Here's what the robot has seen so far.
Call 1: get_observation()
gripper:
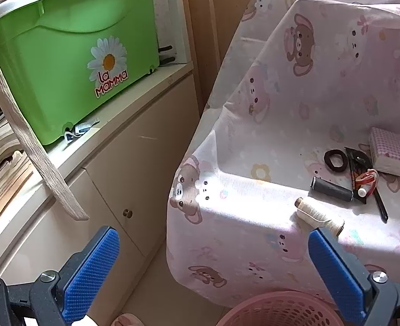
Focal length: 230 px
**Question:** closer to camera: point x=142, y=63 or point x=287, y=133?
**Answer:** point x=287, y=133

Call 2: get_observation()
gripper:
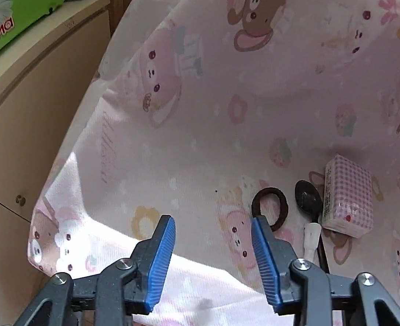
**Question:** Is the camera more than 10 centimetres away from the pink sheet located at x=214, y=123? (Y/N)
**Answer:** Y.

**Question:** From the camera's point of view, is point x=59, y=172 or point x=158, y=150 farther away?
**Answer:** point x=158, y=150

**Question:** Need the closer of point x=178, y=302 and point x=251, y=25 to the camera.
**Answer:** point x=178, y=302

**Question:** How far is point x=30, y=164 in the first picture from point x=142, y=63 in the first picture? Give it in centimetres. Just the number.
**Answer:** 35.9

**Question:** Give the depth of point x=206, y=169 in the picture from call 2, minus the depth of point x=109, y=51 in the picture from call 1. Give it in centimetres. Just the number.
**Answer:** -19.9

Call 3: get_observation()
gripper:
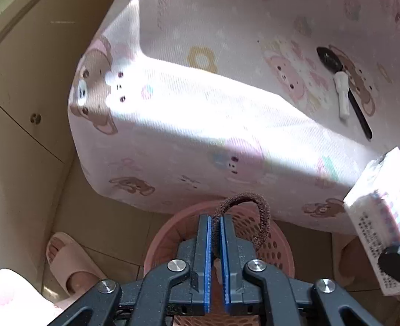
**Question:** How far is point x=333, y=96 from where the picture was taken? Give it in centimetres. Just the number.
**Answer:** 18.6

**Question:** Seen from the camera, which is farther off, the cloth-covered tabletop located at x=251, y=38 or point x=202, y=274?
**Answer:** cloth-covered tabletop located at x=251, y=38

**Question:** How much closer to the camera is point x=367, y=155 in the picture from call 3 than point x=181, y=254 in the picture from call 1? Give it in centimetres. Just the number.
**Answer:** 15.2

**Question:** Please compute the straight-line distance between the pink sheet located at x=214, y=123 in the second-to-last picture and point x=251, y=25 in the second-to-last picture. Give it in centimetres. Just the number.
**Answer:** 9.8

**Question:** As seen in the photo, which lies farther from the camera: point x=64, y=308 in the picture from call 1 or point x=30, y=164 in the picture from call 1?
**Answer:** point x=30, y=164 in the picture from call 1

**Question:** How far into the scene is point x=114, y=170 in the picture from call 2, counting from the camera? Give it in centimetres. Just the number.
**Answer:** 17.8

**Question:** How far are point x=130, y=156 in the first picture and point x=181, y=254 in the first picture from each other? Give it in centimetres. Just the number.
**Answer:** 24.4

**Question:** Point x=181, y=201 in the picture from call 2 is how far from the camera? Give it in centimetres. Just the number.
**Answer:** 18.5

